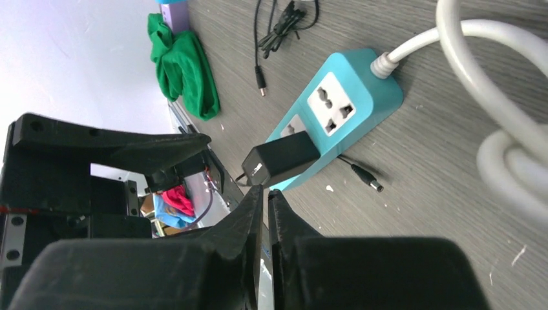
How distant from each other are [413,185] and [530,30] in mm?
106

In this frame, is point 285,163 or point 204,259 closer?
point 204,259

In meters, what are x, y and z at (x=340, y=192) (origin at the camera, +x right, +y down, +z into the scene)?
(0.067, 0.033, 0.269)

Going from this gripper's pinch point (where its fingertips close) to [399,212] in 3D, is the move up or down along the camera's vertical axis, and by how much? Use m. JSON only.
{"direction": "down", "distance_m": 0.023}

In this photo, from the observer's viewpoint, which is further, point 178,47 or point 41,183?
point 178,47

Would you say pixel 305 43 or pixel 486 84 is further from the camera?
pixel 305 43

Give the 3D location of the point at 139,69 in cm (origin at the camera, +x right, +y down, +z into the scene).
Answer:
(-36.0, -24.5, 76.5)

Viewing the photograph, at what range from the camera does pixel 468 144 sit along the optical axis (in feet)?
0.506

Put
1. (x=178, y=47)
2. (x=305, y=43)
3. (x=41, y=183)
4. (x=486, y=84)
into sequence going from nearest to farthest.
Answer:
(x=486, y=84), (x=41, y=183), (x=305, y=43), (x=178, y=47)

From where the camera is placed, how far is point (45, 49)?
62.7 cm

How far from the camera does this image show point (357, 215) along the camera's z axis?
25.7 centimetres

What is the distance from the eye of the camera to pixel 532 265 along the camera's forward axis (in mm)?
146

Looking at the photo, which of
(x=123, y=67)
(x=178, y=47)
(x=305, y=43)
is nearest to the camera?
(x=305, y=43)

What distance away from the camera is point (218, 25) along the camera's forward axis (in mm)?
386

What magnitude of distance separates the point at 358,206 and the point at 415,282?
0.762 feet

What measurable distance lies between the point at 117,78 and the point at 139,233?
0.668m

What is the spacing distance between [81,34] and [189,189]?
56.6 centimetres

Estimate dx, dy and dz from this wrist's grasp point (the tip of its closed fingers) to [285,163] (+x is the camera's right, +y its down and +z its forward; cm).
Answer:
(1.4, -1.4, 5.0)

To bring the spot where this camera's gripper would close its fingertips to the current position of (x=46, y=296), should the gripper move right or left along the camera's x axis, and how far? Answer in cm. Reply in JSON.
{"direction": "left", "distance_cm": 2.1}

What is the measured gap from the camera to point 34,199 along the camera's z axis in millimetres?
171

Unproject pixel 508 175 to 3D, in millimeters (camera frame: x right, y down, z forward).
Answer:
(73, 5, 85)

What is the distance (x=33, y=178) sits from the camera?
6.89 inches

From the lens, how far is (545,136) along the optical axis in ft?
0.264

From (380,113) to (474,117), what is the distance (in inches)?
1.92

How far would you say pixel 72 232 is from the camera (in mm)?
191

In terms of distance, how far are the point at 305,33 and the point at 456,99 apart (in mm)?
136

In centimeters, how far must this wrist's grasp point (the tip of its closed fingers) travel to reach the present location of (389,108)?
9.6
